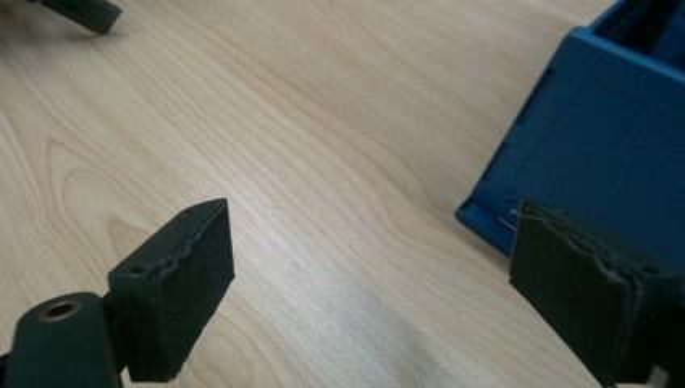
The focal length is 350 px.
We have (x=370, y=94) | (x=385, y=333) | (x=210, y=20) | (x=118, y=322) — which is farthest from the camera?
(x=210, y=20)

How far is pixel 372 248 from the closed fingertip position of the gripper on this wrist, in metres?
0.057

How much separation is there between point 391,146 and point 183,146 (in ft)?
0.389

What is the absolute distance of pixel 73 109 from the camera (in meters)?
0.207

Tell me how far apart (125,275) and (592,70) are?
0.138 metres

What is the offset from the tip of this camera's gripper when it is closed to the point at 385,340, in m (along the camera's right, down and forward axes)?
(0.009, 0.053, 0.030)

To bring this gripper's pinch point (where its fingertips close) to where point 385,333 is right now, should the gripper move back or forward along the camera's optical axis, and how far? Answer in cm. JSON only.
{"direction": "forward", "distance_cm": 3.1}

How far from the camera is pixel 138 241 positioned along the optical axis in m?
0.159

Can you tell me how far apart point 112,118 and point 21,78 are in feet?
0.243

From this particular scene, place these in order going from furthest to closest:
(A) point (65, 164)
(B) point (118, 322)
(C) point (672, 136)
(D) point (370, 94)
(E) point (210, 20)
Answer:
1. (E) point (210, 20)
2. (D) point (370, 94)
3. (A) point (65, 164)
4. (C) point (672, 136)
5. (B) point (118, 322)

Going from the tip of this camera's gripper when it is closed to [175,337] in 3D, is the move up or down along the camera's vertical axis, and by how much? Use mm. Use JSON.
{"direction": "down", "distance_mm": 21}

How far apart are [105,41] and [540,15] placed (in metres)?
0.361

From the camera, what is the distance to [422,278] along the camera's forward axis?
159 millimetres

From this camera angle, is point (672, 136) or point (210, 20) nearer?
point (672, 136)

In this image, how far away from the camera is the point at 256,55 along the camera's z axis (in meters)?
0.251

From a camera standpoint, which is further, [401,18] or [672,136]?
[401,18]

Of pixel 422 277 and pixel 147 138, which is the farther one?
pixel 147 138

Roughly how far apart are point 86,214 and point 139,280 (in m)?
0.138

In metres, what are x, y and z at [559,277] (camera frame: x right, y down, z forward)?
(0.047, 0.018, 0.076)

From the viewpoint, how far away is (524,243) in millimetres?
87

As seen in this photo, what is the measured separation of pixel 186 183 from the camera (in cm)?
18.1

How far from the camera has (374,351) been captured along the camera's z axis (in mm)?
139

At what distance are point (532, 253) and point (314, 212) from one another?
0.109 m

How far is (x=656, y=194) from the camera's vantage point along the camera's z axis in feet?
0.382

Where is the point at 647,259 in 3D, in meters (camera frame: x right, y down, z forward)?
(0.055, 0.012, 0.063)

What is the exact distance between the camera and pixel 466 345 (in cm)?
14.3

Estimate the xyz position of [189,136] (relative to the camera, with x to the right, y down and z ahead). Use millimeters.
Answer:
(-87, -33, 201)
